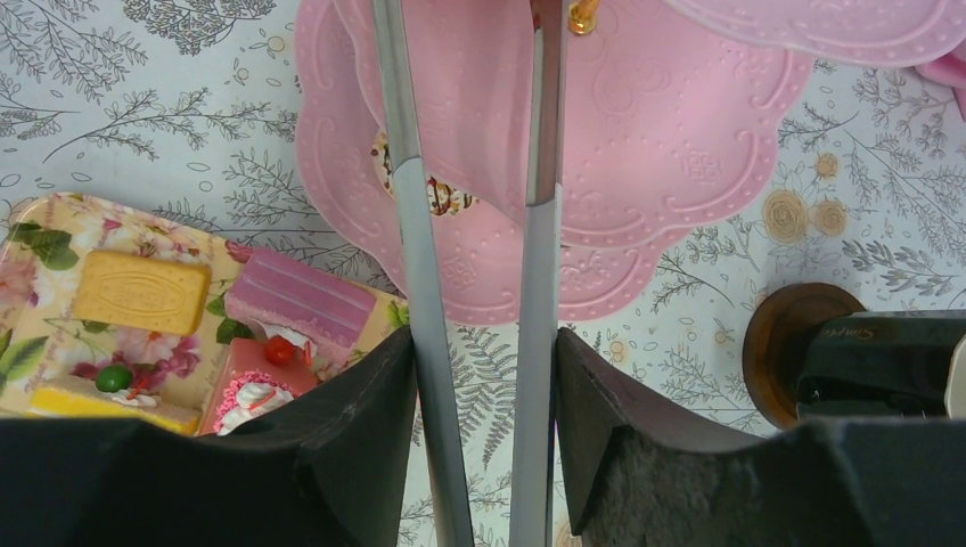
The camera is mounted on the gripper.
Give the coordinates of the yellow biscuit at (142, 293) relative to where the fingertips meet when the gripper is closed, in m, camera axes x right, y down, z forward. [-0.173, -0.011, 0.096]
